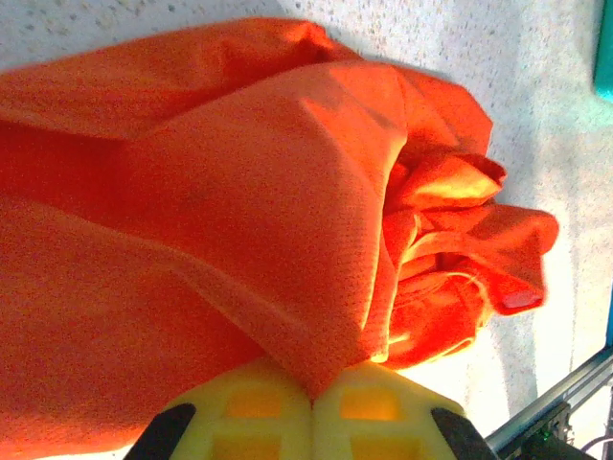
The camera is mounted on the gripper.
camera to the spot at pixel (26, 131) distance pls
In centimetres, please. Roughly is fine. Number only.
14
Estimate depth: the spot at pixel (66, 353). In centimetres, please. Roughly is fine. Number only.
13
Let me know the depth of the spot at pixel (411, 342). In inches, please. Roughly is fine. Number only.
10
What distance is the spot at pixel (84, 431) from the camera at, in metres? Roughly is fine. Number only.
0.12
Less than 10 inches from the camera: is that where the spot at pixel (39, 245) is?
yes
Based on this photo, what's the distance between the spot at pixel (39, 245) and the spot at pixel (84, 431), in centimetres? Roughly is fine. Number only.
7
